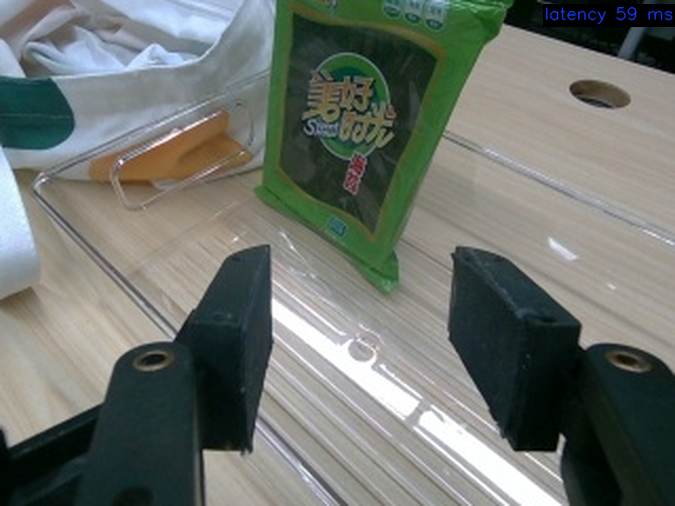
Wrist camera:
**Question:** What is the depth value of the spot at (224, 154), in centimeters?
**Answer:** 29.4 centimetres.

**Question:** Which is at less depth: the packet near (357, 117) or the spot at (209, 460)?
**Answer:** The spot at (209, 460).

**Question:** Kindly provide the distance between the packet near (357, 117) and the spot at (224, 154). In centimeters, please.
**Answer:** 10.9 centimetres.

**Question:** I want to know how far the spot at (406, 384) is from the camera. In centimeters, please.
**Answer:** 21.4 centimetres.

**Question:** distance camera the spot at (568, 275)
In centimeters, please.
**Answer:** 26.2 centimetres.

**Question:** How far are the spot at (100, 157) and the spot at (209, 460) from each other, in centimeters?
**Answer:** 18.2 centimetres.

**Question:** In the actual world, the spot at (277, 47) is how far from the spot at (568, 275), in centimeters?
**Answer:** 20.2 centimetres.

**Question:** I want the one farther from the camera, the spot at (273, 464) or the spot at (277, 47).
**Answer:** The spot at (277, 47).

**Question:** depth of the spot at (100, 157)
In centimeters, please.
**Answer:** 26.2 centimetres.

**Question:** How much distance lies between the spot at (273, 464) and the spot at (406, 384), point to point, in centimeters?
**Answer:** 6.9 centimetres.

